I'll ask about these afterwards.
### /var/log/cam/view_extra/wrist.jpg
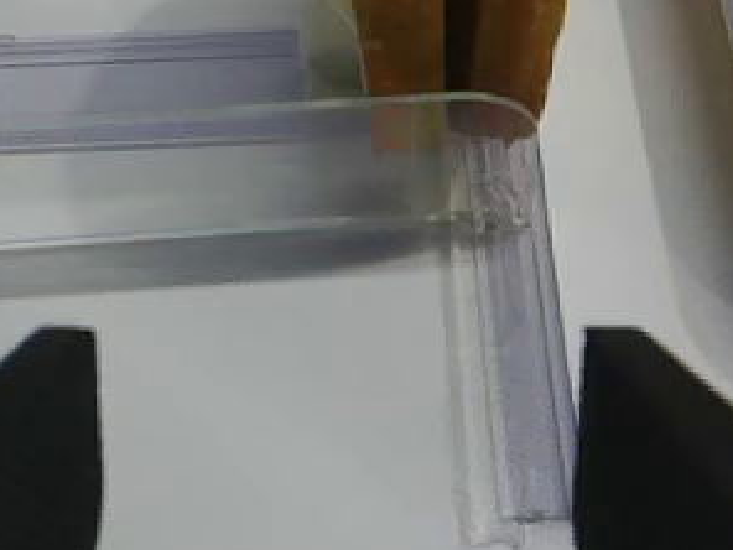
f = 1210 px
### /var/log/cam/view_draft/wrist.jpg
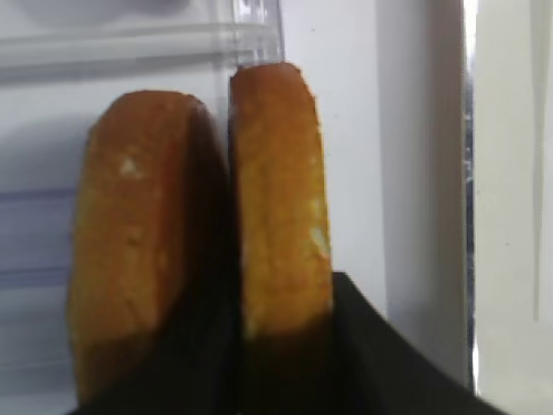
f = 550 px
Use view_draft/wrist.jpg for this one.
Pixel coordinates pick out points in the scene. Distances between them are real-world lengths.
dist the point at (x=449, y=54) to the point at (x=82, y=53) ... 12.4 cm
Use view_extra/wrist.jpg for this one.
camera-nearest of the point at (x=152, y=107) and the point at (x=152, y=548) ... the point at (x=152, y=548)
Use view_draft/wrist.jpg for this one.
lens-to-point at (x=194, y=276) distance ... 11.3 cm
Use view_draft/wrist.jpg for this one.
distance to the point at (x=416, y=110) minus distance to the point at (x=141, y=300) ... 9.4 cm
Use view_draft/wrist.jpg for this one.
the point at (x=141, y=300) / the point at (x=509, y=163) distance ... 14.5 cm
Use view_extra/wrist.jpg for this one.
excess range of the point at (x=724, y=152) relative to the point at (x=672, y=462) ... 23.2 cm
